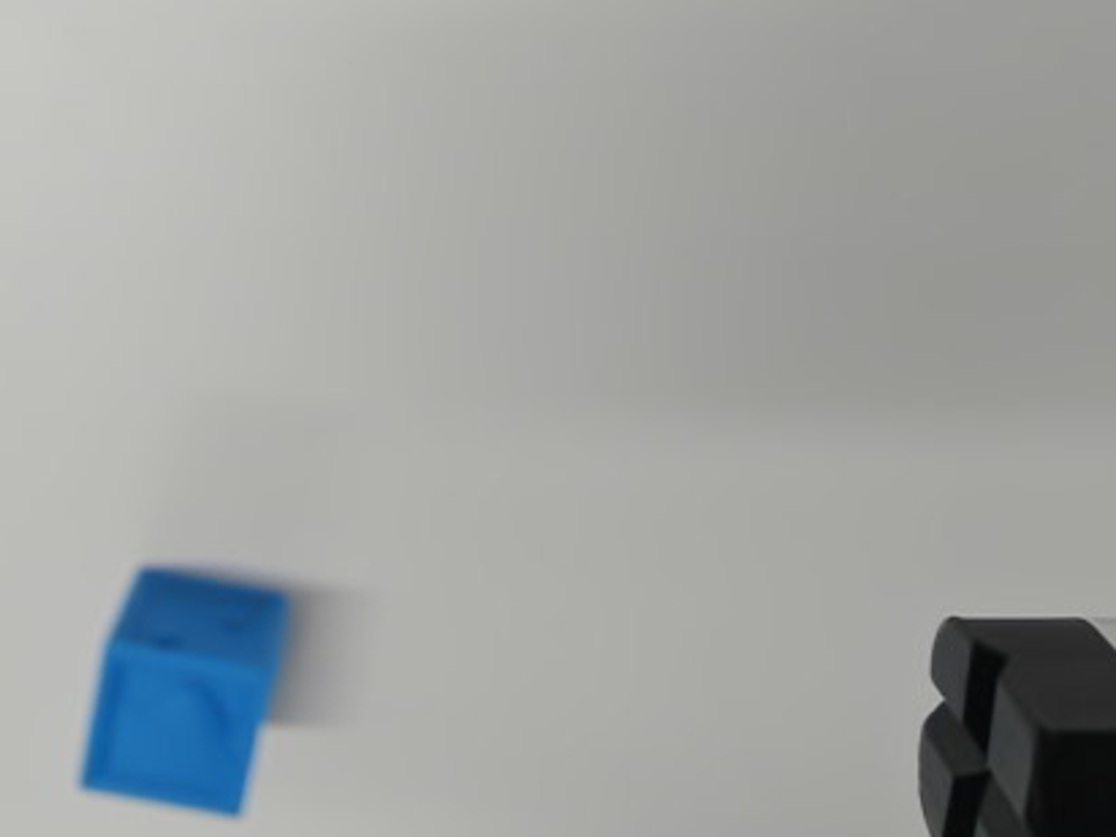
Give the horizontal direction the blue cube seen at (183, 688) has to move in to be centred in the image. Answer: right
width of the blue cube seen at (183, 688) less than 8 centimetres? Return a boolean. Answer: true
